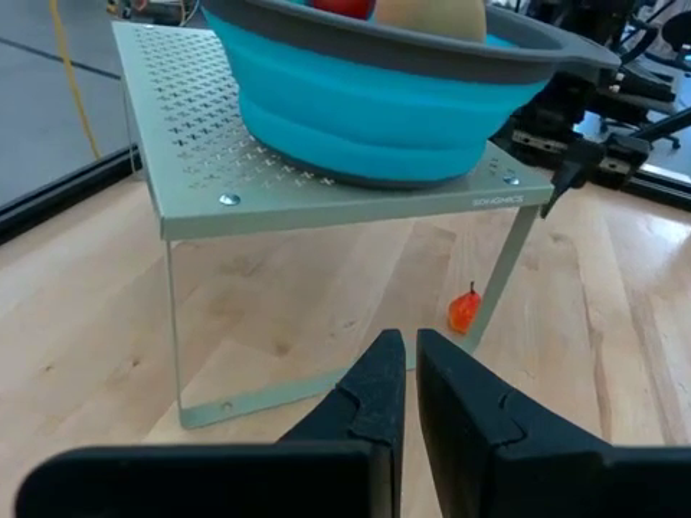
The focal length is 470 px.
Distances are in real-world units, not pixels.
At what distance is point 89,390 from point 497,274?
0.281 m

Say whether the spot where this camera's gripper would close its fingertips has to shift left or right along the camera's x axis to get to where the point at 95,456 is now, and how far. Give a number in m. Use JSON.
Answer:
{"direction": "left", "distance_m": 0.034}

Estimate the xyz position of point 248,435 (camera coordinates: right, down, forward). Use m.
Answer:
(-0.059, 0.107, 0.284)

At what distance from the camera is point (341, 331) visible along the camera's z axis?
368 millimetres

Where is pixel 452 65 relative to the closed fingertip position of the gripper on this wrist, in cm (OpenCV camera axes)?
(2.6, -9.3, 6.5)

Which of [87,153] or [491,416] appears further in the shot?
[87,153]

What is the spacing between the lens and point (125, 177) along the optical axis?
50.2cm

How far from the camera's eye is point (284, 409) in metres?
0.303

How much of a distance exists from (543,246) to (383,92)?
40.8 cm

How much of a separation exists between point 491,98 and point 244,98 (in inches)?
4.82

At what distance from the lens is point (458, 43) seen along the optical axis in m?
0.165

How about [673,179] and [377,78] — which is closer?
[377,78]

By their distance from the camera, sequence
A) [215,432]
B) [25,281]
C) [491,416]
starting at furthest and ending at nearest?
[25,281] > [215,432] > [491,416]

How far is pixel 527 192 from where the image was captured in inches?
11.01

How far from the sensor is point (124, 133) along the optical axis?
2497 millimetres

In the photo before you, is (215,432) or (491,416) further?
(215,432)

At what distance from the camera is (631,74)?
3.131 ft

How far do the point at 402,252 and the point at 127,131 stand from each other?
2.468m

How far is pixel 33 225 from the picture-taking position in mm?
413

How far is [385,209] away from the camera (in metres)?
0.239

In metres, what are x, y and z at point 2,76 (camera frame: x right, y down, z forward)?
(-2.014, -1.070, 2.800)

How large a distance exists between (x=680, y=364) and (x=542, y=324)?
0.126 meters

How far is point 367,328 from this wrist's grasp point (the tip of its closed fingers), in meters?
0.270

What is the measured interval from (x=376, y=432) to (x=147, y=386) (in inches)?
11.02

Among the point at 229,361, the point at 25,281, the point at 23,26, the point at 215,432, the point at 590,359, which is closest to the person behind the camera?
the point at 215,432

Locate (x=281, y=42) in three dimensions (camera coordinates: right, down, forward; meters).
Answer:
(-0.025, -0.084, 0.181)

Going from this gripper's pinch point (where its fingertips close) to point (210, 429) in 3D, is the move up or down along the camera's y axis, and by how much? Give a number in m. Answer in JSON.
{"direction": "down", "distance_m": 0.083}
